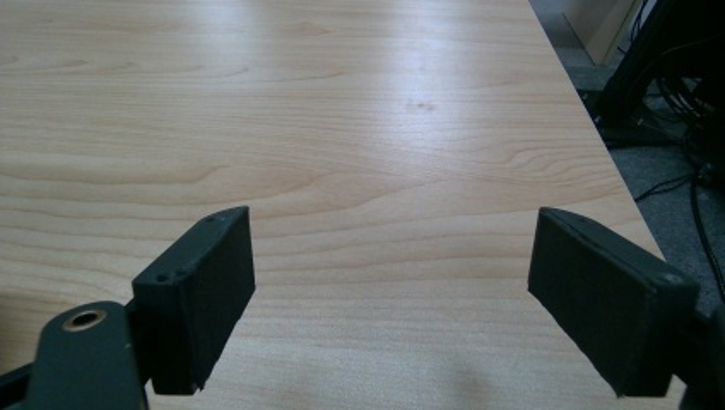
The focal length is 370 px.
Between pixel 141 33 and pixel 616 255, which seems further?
pixel 141 33

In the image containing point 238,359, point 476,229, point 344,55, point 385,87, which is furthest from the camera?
point 344,55

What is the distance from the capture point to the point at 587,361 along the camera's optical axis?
0.413ft

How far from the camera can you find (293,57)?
26.3 cm

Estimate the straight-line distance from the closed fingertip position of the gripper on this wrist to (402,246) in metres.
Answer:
0.047

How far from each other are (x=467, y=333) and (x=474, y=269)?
28 mm

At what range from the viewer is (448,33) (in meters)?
0.288

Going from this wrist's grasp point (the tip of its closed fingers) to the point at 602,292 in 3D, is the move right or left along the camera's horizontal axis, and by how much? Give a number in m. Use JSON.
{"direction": "right", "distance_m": 0.039}

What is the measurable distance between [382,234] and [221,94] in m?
0.145

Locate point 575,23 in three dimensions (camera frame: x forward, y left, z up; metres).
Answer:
(1.807, -1.047, 0.891)

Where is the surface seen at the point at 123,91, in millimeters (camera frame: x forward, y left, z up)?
(234, 151, 72)

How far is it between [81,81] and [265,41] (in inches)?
4.92

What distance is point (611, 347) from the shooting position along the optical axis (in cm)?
7.1

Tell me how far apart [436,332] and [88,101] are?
24.3 centimetres

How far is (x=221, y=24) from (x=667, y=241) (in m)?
1.187

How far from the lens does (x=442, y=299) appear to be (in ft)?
0.462

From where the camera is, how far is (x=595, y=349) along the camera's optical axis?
7.5cm

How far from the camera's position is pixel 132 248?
0.156 metres

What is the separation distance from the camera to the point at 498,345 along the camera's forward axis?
129 mm

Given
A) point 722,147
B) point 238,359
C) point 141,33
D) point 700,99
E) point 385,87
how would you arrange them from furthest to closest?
point 700,99 → point 722,147 → point 141,33 → point 385,87 → point 238,359

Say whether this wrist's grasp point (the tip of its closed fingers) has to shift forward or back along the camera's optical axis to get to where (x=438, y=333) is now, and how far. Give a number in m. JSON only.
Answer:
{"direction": "forward", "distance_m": 0.020}

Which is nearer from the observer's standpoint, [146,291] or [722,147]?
[146,291]

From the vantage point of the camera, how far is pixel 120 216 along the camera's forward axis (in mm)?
168

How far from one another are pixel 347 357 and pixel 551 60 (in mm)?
246

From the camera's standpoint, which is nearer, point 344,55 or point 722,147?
point 344,55

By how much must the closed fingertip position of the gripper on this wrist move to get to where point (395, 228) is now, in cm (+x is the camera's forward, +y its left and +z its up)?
(5.1, -0.6, -0.4)

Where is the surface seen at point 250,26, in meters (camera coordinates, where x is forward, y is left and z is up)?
(0.296, 0.089, 0.143)
